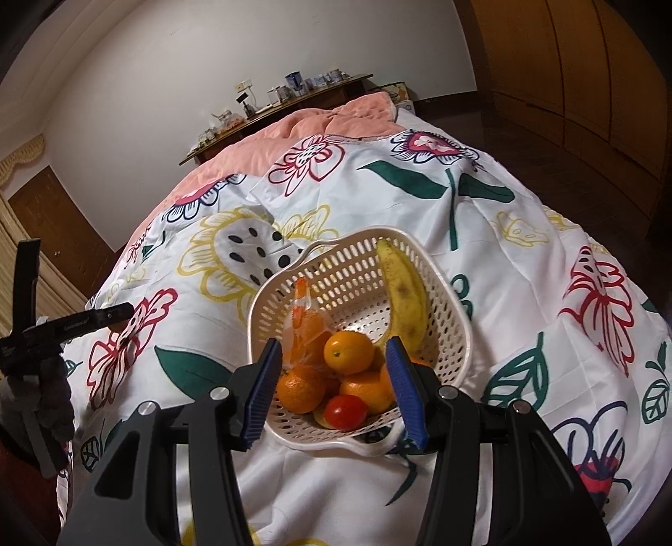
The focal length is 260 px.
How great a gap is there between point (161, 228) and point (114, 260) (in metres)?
3.972

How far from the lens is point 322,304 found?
0.888 feet

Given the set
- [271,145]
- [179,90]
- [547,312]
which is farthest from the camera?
[179,90]

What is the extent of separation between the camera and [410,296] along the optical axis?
0.639 ft

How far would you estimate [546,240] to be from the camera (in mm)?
227

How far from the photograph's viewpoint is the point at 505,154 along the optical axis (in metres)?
1.442

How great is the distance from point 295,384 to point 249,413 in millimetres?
119

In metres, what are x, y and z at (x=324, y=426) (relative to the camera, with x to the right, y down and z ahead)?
(-0.008, 0.121, 0.185)

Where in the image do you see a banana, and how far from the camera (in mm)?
(402, 289), 198 mm

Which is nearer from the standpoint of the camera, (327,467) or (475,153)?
(327,467)

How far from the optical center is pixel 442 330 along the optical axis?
0.189 metres

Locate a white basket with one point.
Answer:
[449,336]

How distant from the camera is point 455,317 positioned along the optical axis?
0.161 metres

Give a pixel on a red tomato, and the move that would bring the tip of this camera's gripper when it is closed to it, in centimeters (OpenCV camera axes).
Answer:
[346, 412], offset (0.8, 5.8, 3.5)

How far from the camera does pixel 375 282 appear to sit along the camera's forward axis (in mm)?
263

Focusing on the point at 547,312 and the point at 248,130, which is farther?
the point at 248,130

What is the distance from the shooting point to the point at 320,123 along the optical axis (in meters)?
0.866

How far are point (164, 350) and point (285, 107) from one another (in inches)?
96.91

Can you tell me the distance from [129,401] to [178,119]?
3.144 m

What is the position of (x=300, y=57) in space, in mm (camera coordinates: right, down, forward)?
(-348, -2257, 1922)
